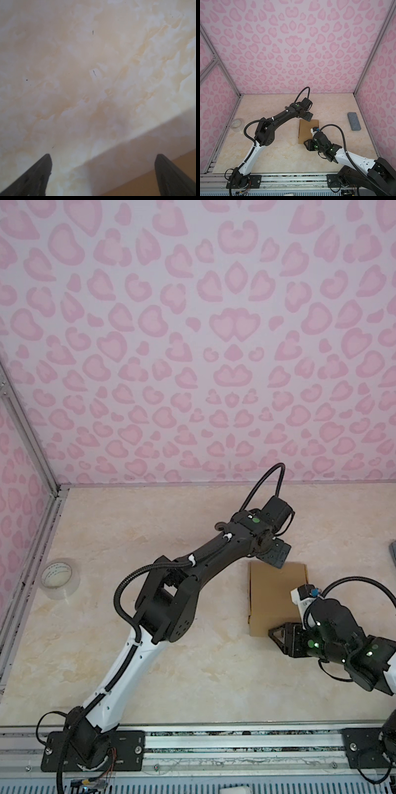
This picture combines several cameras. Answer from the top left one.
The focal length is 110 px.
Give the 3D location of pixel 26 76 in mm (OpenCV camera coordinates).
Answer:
(-92, -27, 147)

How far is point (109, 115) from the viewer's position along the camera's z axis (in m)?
0.133

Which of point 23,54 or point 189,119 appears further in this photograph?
point 23,54

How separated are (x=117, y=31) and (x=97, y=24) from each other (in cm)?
2.6

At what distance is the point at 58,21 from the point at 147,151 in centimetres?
18.7

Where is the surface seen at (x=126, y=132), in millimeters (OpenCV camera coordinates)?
(34, 38, 130)

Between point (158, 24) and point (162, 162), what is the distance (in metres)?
0.141

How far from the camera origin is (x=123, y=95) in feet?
0.433

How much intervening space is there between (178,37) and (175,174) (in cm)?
13.7

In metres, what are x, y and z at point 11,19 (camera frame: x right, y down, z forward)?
(-0.114, -0.099, 0.151)

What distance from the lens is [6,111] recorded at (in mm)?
148

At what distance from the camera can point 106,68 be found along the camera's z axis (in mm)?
136

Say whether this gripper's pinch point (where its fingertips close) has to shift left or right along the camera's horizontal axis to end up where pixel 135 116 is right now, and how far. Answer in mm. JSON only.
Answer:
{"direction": "right", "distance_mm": 41}

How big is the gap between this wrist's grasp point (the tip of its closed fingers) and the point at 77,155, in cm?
5.3

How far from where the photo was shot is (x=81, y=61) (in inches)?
5.48

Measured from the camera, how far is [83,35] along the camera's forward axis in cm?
14.0

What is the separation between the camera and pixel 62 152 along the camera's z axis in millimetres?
138

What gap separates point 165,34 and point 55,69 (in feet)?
0.464

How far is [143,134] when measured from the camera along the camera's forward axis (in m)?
0.128

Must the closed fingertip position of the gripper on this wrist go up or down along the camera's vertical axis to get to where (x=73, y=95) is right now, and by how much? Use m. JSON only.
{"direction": "up", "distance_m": 0.054}

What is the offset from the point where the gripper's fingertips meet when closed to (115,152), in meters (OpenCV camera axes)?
(0.017, 0.010, 0.037)

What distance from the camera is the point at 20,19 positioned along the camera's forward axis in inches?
5.90

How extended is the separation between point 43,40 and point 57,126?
0.344ft
